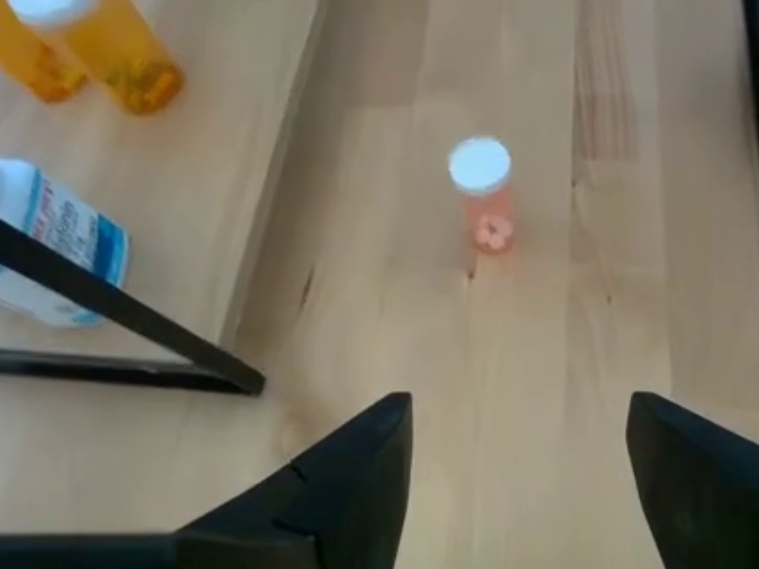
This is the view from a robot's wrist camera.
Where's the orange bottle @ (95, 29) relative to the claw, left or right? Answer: left
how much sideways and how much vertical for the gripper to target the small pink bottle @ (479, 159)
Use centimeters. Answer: 0.5 cm to the left, 3.8 cm up
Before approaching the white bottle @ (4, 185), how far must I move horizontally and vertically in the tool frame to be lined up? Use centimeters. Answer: 18.3 cm to the left, 3.2 cm up
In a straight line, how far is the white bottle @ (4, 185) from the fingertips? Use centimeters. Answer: roughly 22.2 cm
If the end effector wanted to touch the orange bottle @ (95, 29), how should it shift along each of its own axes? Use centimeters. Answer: 18.2 cm to the left, 9.4 cm up, 19.7 cm forward
